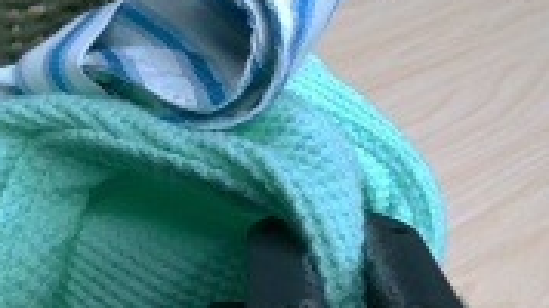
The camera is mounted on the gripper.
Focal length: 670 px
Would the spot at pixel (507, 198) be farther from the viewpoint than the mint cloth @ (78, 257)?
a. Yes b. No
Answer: a. Yes
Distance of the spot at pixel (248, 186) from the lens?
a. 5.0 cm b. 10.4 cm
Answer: b. 10.4 cm
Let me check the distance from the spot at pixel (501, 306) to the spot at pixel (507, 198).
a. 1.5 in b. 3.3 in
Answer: b. 3.3 in
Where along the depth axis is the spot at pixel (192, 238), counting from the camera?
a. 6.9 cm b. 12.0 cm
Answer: b. 12.0 cm
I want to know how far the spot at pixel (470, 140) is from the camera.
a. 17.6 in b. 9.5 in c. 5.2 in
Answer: a. 17.6 in
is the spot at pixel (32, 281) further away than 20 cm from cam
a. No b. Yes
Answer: a. No
